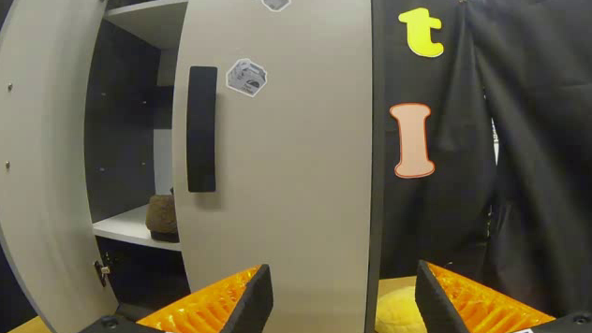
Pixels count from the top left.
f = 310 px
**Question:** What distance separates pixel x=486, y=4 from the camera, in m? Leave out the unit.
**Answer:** 0.999

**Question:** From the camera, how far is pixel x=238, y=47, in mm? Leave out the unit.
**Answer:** 340

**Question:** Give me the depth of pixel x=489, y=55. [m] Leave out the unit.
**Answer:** 1.054

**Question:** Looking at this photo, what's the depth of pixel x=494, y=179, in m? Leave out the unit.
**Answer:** 1.109

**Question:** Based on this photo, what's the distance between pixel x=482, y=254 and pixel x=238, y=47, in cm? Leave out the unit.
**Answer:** 137.0

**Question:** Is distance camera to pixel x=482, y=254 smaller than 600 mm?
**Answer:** no

